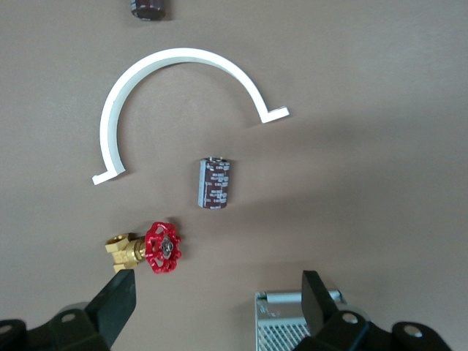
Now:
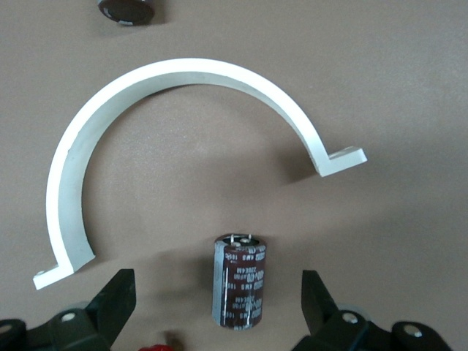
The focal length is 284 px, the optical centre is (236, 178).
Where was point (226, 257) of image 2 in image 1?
[206, 167]
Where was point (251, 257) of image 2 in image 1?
[221, 167]
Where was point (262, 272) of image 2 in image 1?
[227, 177]
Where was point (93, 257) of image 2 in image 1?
[124, 170]
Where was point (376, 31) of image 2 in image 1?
[303, 34]
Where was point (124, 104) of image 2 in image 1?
[145, 73]
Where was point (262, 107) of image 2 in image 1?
[232, 79]
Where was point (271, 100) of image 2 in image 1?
[235, 76]
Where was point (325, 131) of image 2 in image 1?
[269, 96]
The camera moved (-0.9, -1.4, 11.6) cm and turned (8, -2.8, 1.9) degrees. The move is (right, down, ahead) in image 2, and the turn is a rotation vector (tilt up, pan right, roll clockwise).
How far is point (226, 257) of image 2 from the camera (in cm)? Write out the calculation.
Match in image 1: (206, 167)
Lens distortion: small
Corrected for the turn = (206, 167) rotated by (-8, 2.8, -1.9) degrees = (220, 207)
Parallax in y = 207 − 257 = -50 px
Pixels from centre = 207 − 178 = 29 px
Depth = (focal length × move down − pixels from centre × move ahead) ÷ parallax = (284 × (-1.4) − 29 × 11.6) ÷ (-50) = (-397.6 − 336.4) ÷ (-50) = -734 ÷ (-50) = 14.7 cm
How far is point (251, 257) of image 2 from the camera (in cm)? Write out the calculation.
Match in image 1: (221, 167)
Lens distortion: small
Corrected for the turn = (221, 167) rotated by (-8, 2.8, -1.9) degrees = (235, 207)
Parallax in y = 207 − 257 = -50 px
Pixels from centre = 207 − 178 = 29 px
Depth = (focal length × move down − pixels from centre × move ahead) ÷ parallax = (284 × (-1.4) − 29 × 11.6) ÷ (-50) = (-397.6 − 336.4) ÷ (-50) = -734 ÷ (-50) = 14.7 cm
